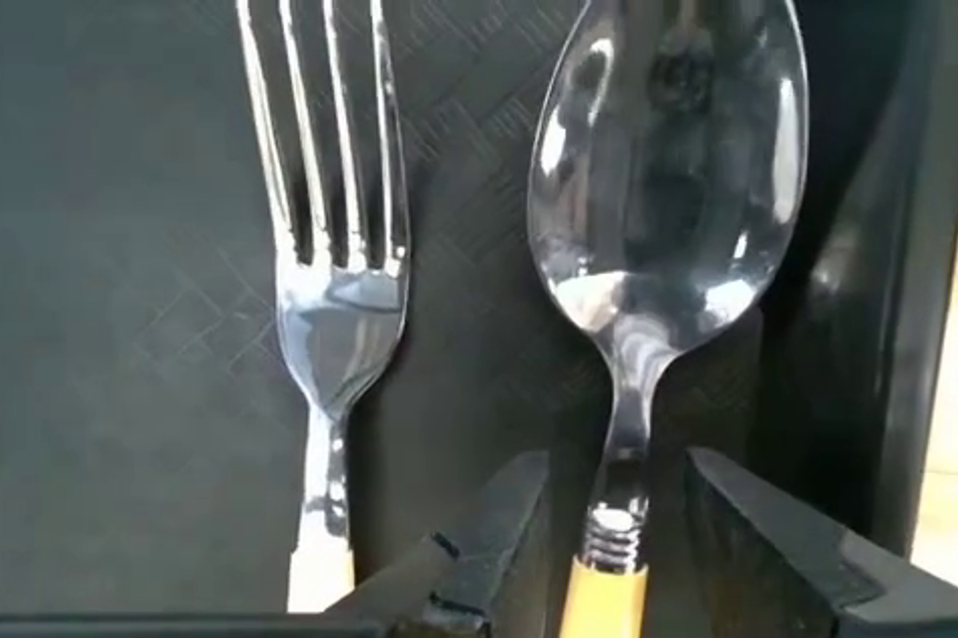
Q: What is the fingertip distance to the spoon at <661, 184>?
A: 2 inches
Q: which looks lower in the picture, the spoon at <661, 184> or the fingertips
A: the fingertips
